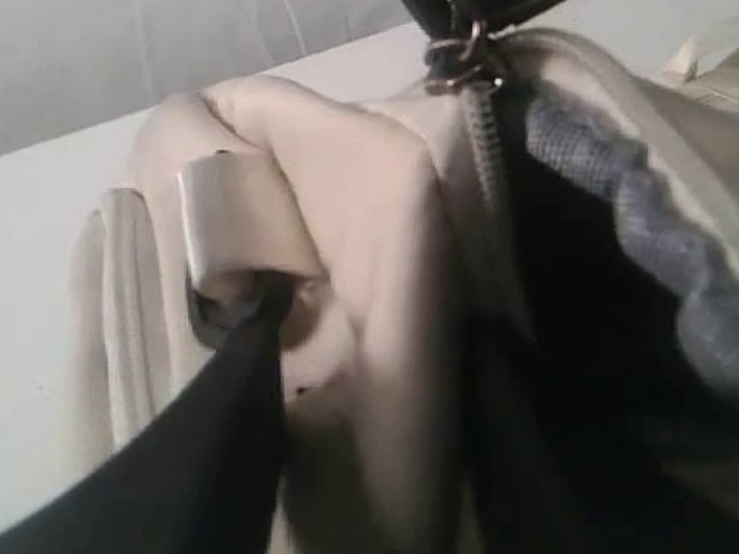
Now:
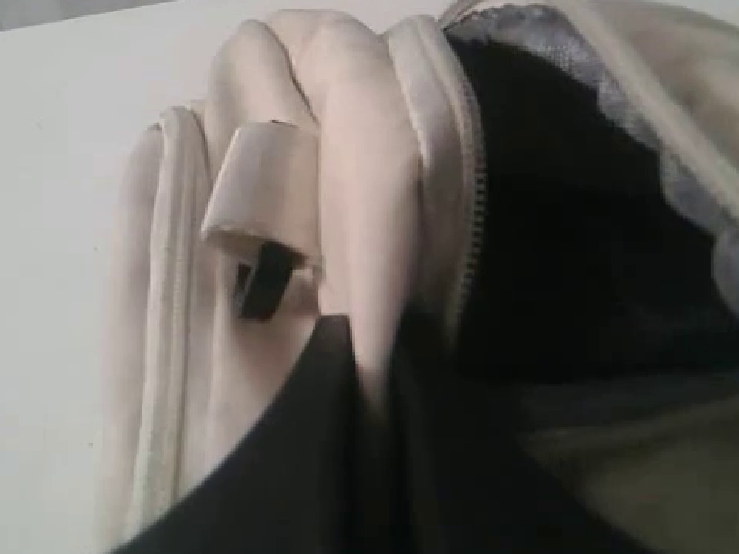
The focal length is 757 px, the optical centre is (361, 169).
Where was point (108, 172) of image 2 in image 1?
[53, 308]
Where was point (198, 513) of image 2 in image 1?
on the gripper
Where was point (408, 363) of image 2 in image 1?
on the gripper
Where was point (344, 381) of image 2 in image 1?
on the gripper
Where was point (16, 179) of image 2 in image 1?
out of view
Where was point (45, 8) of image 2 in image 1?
out of view
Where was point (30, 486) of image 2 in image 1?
out of view
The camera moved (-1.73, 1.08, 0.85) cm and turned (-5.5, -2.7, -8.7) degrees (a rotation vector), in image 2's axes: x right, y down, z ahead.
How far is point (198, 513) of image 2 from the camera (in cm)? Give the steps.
Match in image 1: it moves with the camera, so can't triangulate
Estimated depth ≈ 6.8 cm
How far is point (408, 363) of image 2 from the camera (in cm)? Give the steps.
Match in image 1: it moves with the camera, so can't triangulate
Estimated depth ≈ 9.8 cm
